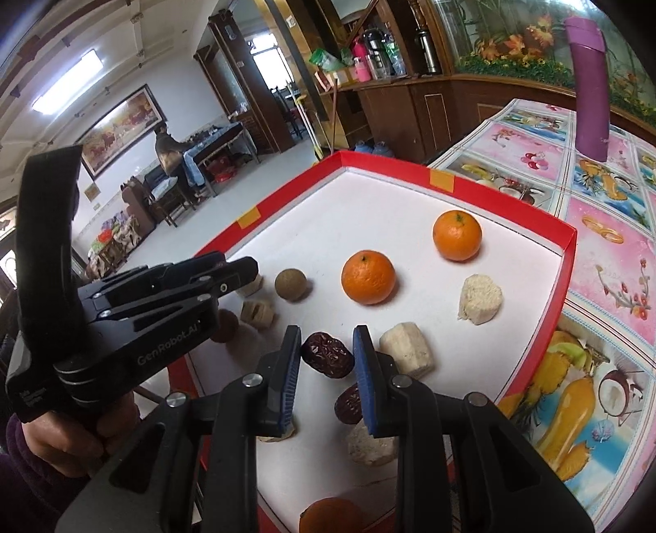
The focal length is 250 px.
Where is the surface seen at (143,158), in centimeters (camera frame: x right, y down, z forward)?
(-331.6, -206.1, 338.8)

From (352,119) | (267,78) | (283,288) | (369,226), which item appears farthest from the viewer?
(267,78)

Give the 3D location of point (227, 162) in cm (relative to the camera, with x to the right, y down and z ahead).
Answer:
(-157.9, -174.8, 361.7)

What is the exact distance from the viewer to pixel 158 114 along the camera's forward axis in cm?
324.9

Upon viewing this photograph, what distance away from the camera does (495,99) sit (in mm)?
802

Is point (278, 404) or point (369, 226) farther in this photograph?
point (369, 226)

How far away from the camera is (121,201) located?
3.197 m

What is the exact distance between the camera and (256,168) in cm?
333.2

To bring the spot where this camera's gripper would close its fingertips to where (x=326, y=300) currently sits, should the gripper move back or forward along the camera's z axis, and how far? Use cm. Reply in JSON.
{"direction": "forward", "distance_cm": 4.7}

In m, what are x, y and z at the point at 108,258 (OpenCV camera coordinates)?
(-3.422, -0.189, 2.910)

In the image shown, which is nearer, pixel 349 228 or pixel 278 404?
pixel 278 404

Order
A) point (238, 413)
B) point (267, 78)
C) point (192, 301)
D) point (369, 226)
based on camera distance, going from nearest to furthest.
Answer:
point (238, 413) → point (192, 301) → point (369, 226) → point (267, 78)

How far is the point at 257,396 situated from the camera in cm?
7.1

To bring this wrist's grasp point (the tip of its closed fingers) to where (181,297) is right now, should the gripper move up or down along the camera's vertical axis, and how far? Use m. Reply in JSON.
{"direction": "up", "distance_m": 0.023}

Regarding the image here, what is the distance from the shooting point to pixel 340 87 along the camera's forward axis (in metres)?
1.457

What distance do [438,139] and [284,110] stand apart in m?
2.934

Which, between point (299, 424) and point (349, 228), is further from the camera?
point (349, 228)

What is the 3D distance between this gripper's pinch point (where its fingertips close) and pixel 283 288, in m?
0.059

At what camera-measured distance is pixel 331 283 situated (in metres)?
0.185

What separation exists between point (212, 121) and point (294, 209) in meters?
4.949

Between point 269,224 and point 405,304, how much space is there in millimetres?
174

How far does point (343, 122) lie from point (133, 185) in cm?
349.0

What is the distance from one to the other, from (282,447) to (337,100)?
82.44 inches

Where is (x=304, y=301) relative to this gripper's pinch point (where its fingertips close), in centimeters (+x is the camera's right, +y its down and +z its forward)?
(-1.6, -1.5, 5.3)

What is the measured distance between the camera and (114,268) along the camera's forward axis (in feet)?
9.738

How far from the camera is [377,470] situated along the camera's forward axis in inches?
3.78

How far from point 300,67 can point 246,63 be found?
170.1cm
